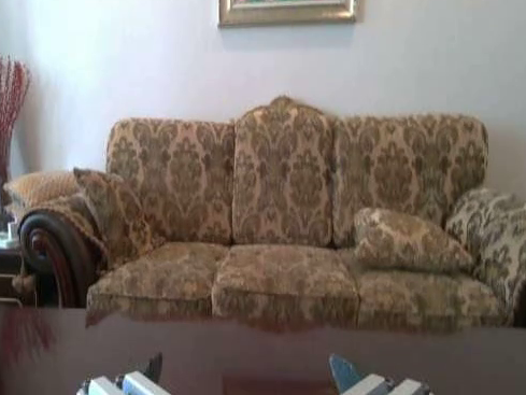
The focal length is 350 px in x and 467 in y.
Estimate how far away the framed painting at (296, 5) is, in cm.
206.4
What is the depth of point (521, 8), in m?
1.901
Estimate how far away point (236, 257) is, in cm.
167.6
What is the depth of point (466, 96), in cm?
201.0
